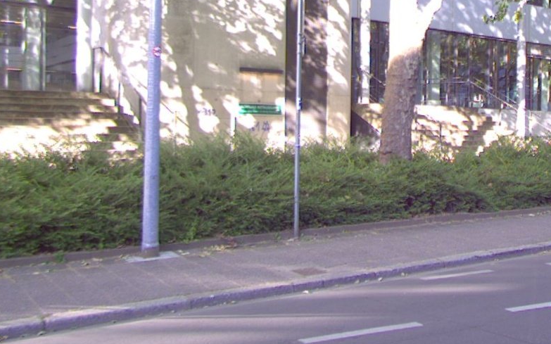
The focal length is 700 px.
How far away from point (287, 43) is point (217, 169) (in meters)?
9.81

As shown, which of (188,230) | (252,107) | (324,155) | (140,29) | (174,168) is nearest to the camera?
(188,230)

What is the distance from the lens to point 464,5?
28341 millimetres

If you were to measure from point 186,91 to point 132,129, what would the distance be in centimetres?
200

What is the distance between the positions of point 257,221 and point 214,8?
9475 mm

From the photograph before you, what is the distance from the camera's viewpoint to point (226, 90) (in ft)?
58.6

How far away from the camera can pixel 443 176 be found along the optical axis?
36.5ft

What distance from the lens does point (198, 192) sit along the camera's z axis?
9427 mm

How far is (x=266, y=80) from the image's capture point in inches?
723

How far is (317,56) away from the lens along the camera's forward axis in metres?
19.1

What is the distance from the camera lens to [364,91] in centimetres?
2121

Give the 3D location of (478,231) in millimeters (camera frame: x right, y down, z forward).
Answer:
(2954, 853, 9955)

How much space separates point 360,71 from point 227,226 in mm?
12758

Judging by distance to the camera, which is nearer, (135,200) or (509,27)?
(135,200)

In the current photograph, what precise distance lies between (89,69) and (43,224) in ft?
31.4

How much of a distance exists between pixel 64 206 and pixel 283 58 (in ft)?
36.2

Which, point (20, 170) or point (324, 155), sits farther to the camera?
point (324, 155)

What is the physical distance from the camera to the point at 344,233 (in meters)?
9.67

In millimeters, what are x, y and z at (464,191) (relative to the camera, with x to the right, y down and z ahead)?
(3130, 331, 11333)

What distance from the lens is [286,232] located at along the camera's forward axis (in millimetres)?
9490

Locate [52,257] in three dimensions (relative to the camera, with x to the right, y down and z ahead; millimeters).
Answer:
(-2332, 862, 8033)

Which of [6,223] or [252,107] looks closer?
[6,223]

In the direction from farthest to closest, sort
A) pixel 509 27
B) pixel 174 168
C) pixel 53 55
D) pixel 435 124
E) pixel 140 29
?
1. pixel 509 27
2. pixel 53 55
3. pixel 435 124
4. pixel 140 29
5. pixel 174 168
